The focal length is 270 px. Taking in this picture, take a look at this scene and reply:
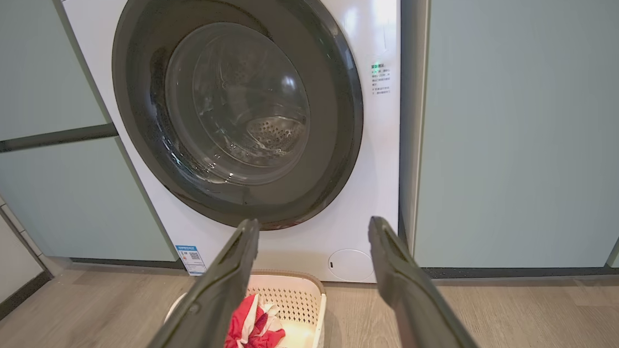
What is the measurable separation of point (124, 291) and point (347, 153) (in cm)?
86.4

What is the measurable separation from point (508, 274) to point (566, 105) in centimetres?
39.5

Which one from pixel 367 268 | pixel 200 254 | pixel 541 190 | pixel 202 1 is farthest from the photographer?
pixel 200 254

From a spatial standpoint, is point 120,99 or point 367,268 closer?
point 120,99

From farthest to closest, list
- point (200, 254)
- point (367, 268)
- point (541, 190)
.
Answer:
point (200, 254) > point (367, 268) > point (541, 190)

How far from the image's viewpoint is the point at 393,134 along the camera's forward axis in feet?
1.619

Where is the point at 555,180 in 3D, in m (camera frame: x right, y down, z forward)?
(0.460, 0.012, 0.490)

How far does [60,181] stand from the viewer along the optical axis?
0.722 m

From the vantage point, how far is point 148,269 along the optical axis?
3.039 feet

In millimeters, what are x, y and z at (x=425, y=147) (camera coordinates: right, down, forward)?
(214, -47, 500)

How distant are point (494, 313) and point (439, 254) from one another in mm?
181

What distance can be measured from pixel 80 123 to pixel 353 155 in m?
0.626

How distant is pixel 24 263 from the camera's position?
0.891 m

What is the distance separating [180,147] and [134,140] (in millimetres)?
90

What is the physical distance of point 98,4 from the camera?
0.478 meters

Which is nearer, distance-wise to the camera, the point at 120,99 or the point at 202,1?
the point at 202,1

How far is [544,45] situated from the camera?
1.311 feet

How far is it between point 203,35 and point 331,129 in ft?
0.899

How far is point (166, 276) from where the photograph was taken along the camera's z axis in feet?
2.856

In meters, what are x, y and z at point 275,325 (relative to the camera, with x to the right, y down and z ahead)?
(-0.079, 0.347, 0.606)

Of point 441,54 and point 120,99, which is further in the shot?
point 120,99

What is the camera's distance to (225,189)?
0.595 m

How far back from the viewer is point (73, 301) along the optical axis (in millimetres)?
843
